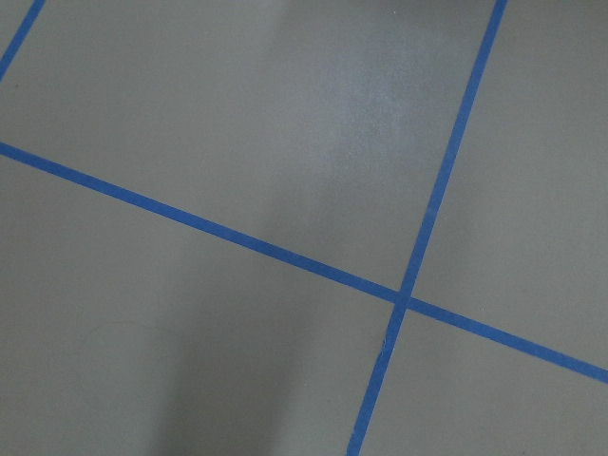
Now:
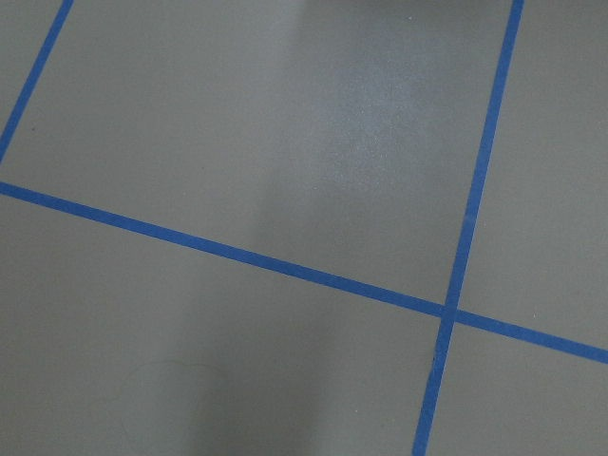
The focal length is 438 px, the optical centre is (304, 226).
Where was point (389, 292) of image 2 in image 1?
[347, 274]
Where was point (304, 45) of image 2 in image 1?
[290, 29]
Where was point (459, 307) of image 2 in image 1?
[412, 295]
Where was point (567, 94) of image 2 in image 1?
[537, 101]
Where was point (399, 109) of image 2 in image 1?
[375, 100]
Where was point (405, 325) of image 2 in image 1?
[359, 307]
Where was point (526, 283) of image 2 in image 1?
[478, 277]
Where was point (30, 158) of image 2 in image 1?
[11, 114]
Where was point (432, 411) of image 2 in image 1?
[377, 390]
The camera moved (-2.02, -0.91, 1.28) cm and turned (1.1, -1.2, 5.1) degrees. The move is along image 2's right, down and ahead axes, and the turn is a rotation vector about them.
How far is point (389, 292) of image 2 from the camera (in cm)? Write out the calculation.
Match in image 1: (347, 274)
Lens distortion: small
Corrected for the turn = (347, 274) rotated by (-1.1, 1.2, -5.1) degrees = (361, 278)
Disparity in x = 361 - 389 = -28 px
Pixels from centre = 361 - 304 = 57 px
Depth = (focal length × move right - pixels from centre × move ahead) / disparity = (438 × (-2.02) - 57 × 1.28) / (-28) = (-884.76 - 72.96) / (-28) = -957.72 / (-28) = 34.2 cm
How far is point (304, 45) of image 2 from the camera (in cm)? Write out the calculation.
Match in image 1: (290, 29)
Lens distortion: small
Corrected for the turn = (290, 29) rotated by (-1.1, 1.2, -5.1) degrees = (282, 41)
Disparity in x = 282 - 304 = -22 px
Pixels from centre = 282 - 304 = -22 px
Depth = (focal length × move right - pixels from centre × move ahead) / disparity = (438 × (-2.02) - (-22) × 1.28) / (-22) = (-884.76 - (-28.16)) / (-22) = -856.6 / (-22) = 38.9 cm
